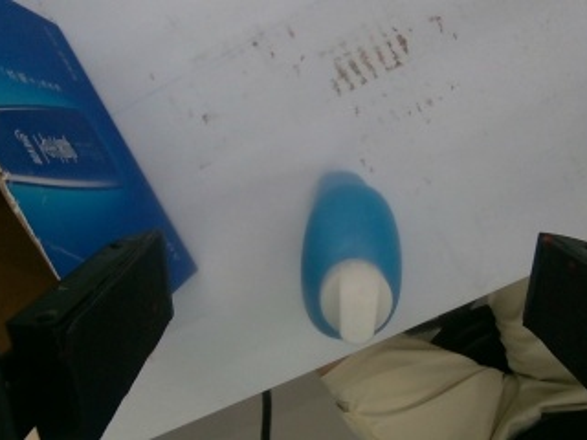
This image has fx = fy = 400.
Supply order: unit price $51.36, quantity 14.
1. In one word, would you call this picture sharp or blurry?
Blurry
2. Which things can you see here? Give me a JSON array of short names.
["blue bottle with white top", "blue box", "white tabletop", "black gripper fingers", "beige fabric", "black cable"]
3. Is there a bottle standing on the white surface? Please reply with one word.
Yes
4. Any idea how far point [455, 294] is from the cardboard box at pixel [55, 145], in millimeters? No need to be exact.
356 mm
5. Let me know the depth of point [22, 55]. In millimeters, please. No need to be exact.
274 mm
6. How far does point [353, 175] lie from the point of view of this shot, in millimeters? No need to be exact.
362 mm
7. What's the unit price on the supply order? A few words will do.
$51.36 per unit
